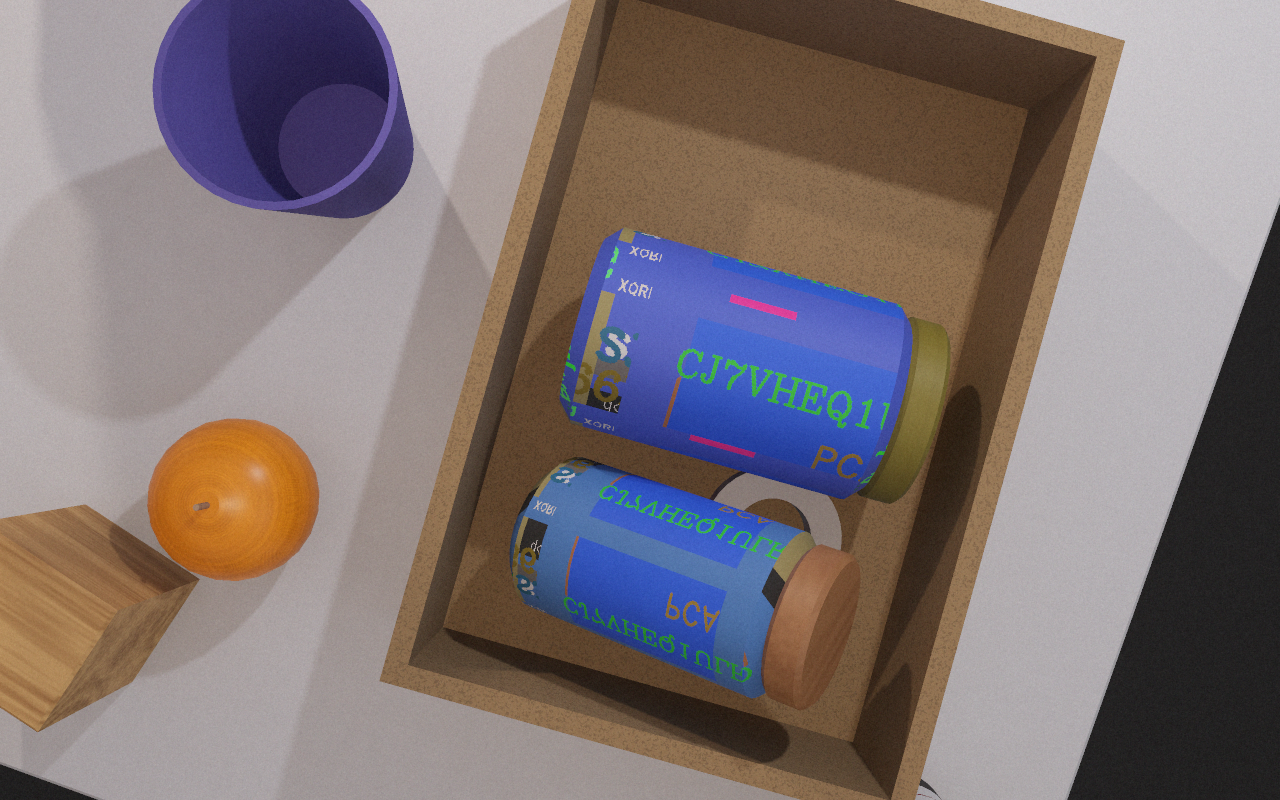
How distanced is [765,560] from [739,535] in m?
0.015

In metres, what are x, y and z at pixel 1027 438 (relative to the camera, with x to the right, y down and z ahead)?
(0.168, 0.017, 0.483)

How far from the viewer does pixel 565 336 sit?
480 mm

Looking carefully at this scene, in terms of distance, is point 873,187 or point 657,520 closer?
point 657,520

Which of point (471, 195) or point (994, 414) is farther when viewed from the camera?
point (471, 195)

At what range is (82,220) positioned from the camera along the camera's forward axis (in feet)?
1.587

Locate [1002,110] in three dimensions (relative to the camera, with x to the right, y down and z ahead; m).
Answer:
(0.157, -0.125, 0.481)

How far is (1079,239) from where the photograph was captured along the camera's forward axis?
1.588 feet

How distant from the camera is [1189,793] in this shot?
1155 mm

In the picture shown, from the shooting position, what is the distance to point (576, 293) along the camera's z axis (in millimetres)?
481

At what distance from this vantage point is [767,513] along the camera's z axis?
48.0cm

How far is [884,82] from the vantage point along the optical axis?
0.482 m

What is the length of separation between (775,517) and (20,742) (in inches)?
13.40

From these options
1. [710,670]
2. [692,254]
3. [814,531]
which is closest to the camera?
[710,670]

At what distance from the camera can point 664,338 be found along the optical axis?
0.400m

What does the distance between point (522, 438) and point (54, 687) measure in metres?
0.199

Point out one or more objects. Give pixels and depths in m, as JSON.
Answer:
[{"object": "block", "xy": [78, 610], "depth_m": 0.404}]

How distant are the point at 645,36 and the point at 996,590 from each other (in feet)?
0.931
